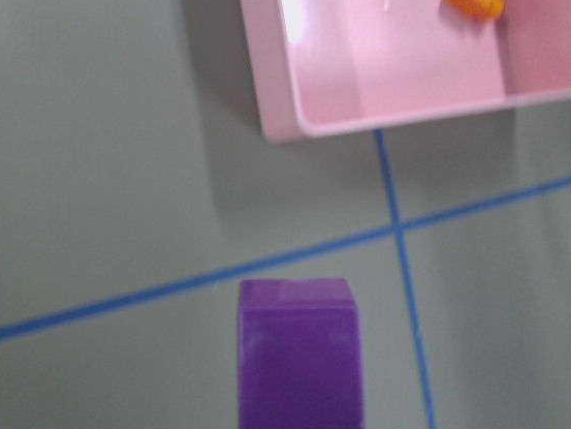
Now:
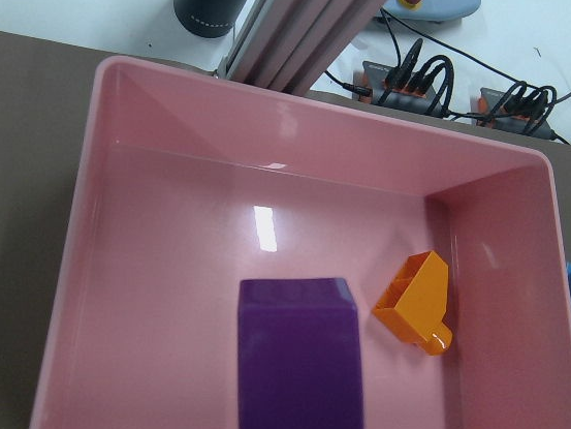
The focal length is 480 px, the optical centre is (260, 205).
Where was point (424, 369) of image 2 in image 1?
[483, 37]
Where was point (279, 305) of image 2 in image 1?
moved
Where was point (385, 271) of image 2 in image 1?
out of view
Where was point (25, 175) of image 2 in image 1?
out of view
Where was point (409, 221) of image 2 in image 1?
out of view
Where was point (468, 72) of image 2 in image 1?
out of view
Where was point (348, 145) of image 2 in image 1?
out of view
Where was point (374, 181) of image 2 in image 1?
out of view
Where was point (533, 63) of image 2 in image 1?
out of view
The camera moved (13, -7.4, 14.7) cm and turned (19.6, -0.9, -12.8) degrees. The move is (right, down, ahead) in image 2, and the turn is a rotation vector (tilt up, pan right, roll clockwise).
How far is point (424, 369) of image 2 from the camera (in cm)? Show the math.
Match in image 1: (483, 37)
Lens distortion: small
Corrected for the turn = (483, 37) rotated by (-19.6, 0.9, 12.8) degrees = (496, 257)
Shift in y = 257 - 369 = -112 px
Pixels from centre = 257 - 205 = 52 px
Depth = (focal length × move down - pixels from centre × move ahead) / shift = (480 × (-7.4) - 52 × 14.7) / (-112) = (-3552 - 764.4) / (-112) = -4316.4 / (-112) = 38.5 cm
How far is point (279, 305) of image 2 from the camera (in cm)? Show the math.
Match in image 1: it moved, so can't triangulate
Depth ≈ 12.9 cm
